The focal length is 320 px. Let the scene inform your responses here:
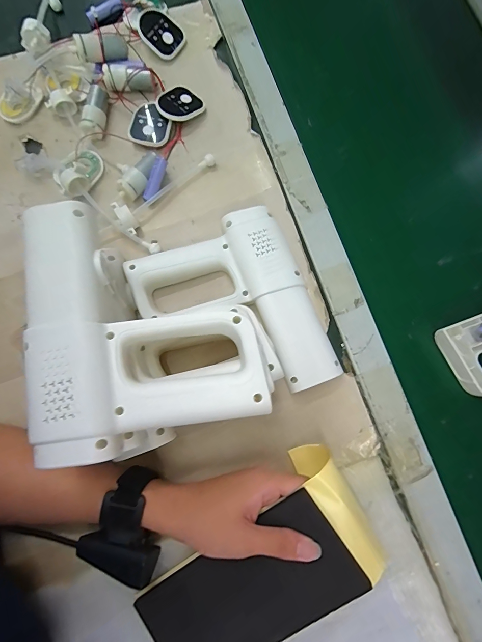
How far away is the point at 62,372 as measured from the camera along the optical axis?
0.229m

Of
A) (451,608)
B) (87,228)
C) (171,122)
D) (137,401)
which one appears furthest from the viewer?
(171,122)

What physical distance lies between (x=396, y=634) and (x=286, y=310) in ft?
1.065

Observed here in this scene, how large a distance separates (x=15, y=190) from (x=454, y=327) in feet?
1.718

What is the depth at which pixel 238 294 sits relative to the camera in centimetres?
35.0

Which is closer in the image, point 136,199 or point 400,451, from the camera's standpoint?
point 400,451

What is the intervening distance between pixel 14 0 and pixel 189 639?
88.3cm

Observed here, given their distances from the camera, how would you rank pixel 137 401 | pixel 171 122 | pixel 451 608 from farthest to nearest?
pixel 171 122, pixel 451 608, pixel 137 401

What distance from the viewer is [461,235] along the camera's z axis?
37.7 cm

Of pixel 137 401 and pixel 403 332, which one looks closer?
pixel 137 401

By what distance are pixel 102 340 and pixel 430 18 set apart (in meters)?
0.696

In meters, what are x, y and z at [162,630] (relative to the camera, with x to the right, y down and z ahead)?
(-0.072, 0.287, 0.298)

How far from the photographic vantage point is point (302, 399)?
35.0cm

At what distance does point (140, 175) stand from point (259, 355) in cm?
26.1

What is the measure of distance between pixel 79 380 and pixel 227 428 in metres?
0.166

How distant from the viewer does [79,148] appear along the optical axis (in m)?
0.380

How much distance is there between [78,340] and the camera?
240 millimetres

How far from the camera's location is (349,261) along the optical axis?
36.9 cm

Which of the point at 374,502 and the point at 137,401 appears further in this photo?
the point at 374,502

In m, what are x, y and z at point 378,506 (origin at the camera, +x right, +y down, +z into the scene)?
(0.137, 0.184, 0.316)

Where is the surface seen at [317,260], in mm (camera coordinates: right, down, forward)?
(88, -70, 366)

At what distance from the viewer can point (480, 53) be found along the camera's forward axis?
0.468 meters

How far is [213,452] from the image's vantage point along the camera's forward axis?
33.5 cm
